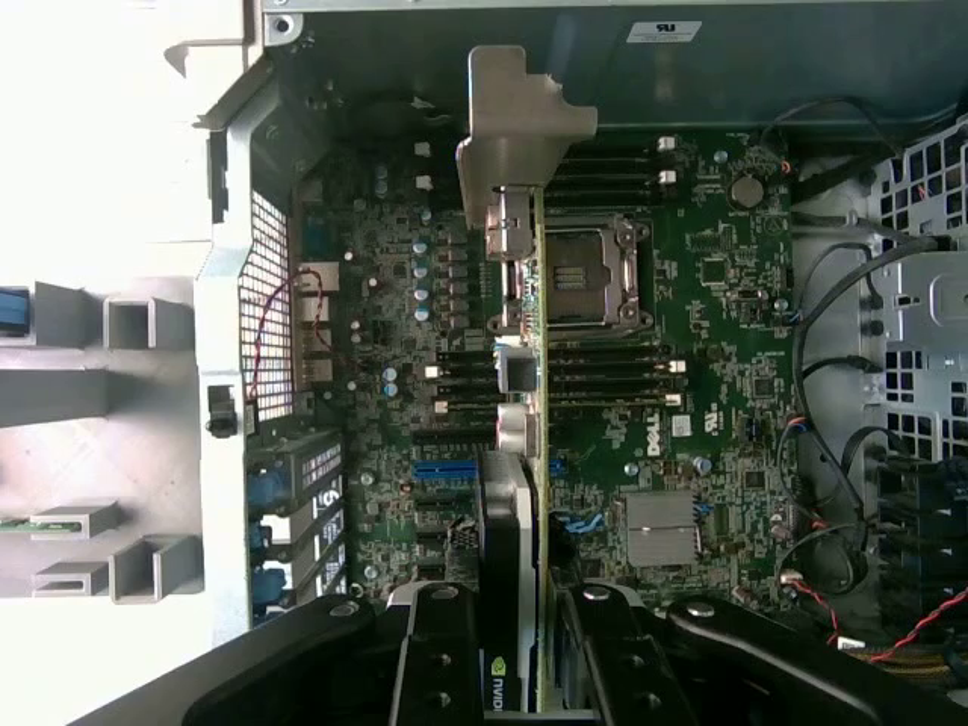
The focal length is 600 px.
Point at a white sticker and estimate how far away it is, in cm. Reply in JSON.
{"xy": [666, 29], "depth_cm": 26.0}
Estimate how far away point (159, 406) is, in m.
0.383
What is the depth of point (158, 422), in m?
0.383
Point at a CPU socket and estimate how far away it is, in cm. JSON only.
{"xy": [584, 280], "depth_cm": 36.9}
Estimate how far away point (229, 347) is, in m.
0.221
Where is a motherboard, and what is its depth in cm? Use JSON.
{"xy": [725, 318], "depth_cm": 37.3}
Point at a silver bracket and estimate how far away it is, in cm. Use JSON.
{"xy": [511, 129], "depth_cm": 12.1}
